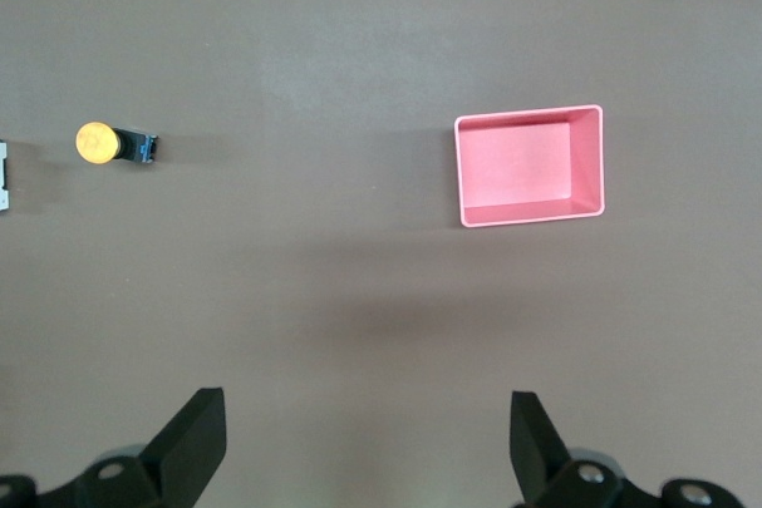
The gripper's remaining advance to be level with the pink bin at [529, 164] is 393 millimeters.
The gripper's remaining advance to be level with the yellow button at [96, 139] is 313 millimeters.
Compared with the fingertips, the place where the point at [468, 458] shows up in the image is lower.
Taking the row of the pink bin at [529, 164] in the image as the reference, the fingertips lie below it.
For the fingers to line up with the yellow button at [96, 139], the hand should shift 281 millimeters left.
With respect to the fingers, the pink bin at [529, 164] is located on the right.
